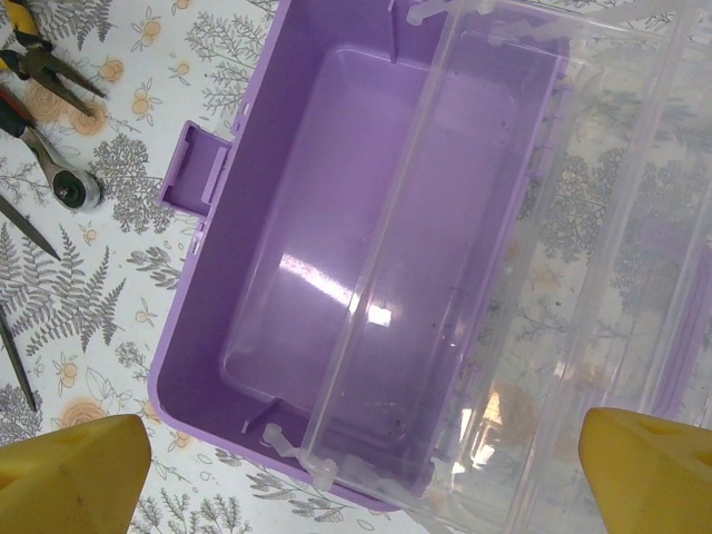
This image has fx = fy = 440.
Question: sideways offset the ratchet wrench @ [78, 189] vs gripper
Answer: 199 millimeters to the left

